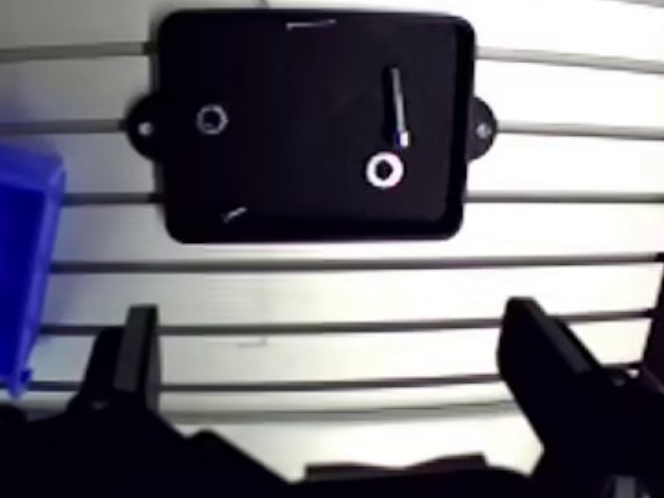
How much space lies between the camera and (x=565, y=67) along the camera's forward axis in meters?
0.467

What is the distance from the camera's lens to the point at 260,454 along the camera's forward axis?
54.2 cm

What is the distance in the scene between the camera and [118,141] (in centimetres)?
44.1

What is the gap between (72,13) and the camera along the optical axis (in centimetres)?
40.6

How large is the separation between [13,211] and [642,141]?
1.505ft

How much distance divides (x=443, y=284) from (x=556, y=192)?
10.9 cm

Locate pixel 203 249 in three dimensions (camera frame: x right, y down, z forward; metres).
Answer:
(-0.087, 0.001, 0.479)

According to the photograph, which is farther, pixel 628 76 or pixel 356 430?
pixel 356 430

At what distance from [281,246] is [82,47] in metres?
0.189

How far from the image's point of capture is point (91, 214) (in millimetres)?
457

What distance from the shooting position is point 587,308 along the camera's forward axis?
0.543m

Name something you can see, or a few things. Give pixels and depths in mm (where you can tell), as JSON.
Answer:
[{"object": "black tray", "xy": [299, 161], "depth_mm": 458}, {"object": "slotted table", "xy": [574, 106], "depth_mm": 478}, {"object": "bright ring", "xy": [382, 172]}]

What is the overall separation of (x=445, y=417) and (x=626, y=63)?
30.6 centimetres

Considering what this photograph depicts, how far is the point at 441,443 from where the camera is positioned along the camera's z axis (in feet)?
1.844

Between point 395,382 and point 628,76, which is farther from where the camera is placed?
point 395,382

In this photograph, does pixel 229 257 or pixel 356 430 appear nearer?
pixel 229 257

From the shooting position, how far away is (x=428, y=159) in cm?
47.3

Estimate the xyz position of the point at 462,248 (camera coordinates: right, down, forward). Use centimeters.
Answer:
(9.4, -0.1, 50.6)
